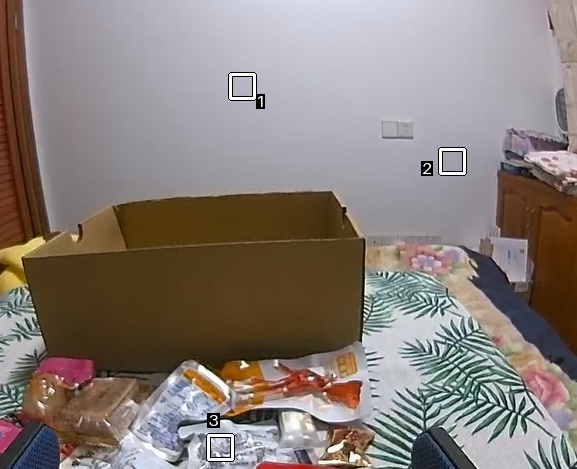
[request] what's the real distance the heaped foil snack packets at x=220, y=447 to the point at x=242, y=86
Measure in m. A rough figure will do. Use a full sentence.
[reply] Measured point to point, the heaped foil snack packets at x=220, y=447 and the point at x=242, y=86 are 2.1 m apart.
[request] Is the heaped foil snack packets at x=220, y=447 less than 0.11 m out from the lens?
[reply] No.
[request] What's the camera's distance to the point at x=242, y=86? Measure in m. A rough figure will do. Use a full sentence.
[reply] The depth of the point at x=242, y=86 is 2.1 m.
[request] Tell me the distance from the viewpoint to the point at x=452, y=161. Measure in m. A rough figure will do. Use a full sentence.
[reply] The point at x=452, y=161 is at a depth of 2.2 m.
